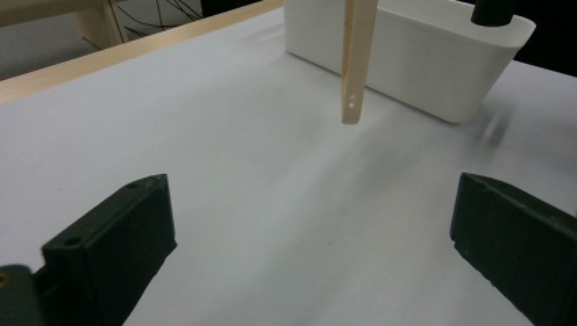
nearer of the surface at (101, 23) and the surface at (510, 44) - The surface at (510, 44).
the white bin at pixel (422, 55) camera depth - 30.4 cm.
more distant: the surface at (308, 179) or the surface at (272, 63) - The surface at (272, 63).
